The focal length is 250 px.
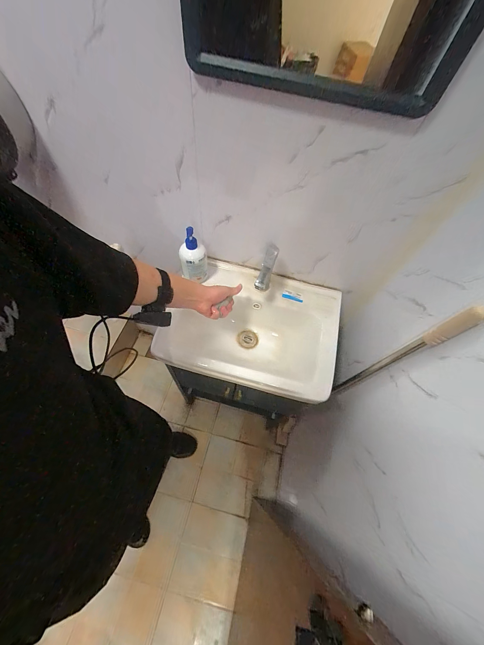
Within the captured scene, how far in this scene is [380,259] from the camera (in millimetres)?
670

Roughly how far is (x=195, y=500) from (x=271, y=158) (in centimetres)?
139.7

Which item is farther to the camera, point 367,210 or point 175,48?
point 367,210

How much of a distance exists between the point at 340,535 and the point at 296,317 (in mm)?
946

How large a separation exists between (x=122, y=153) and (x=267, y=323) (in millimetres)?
594

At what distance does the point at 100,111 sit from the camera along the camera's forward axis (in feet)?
1.728

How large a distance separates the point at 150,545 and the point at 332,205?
58.61 inches

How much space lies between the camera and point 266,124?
1.582ft

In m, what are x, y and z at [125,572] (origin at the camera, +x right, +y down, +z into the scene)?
(-0.492, 1.059, 1.040)

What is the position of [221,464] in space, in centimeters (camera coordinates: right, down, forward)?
(-10.3, 72.4, 124.8)

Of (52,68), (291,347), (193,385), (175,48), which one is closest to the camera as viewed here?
(175,48)

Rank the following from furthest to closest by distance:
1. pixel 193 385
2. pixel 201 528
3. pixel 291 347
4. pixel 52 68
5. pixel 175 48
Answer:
1. pixel 201 528
2. pixel 193 385
3. pixel 291 347
4. pixel 52 68
5. pixel 175 48

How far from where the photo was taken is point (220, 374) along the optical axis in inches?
25.91

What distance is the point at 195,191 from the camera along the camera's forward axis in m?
0.635

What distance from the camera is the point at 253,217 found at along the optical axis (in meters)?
0.658

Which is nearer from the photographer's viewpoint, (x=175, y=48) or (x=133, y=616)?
(x=175, y=48)

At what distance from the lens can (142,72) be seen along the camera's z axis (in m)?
0.459

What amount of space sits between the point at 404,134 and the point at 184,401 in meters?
1.356

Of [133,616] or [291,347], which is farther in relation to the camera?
[133,616]

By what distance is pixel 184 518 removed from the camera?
1139 millimetres

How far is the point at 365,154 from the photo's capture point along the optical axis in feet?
1.561

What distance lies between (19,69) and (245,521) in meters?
1.621

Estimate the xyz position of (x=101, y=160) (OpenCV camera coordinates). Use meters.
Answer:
(-0.351, -0.406, 0.615)
